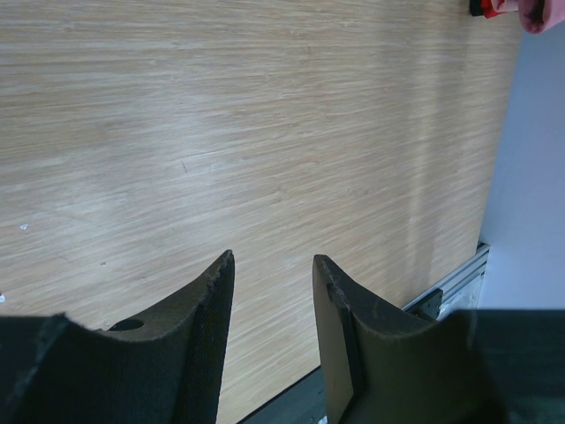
Depth of point [22, 97] from the viewer in inches? Digits only. -> 8.2
Using depth, how far is point [352, 296] from point [182, 299] in inches? Digits only. -> 1.8
What distance is point [156, 85] from the camera at in inches? Digits only. -> 9.9
Give the depth of point [352, 296] relative to the camera. Answer in inches. Digits only. -> 3.7
Is the distance from the camera to point [182, 299] smaller than the distance from the camera to point [190, 114]? -> yes
Which of point [47, 28] or point [522, 102] is the shorter distance from the camera? -> point [47, 28]
I'd like to know the distance between point [156, 85] and point [22, 97]. Answer in inches. Digits only. -> 3.3
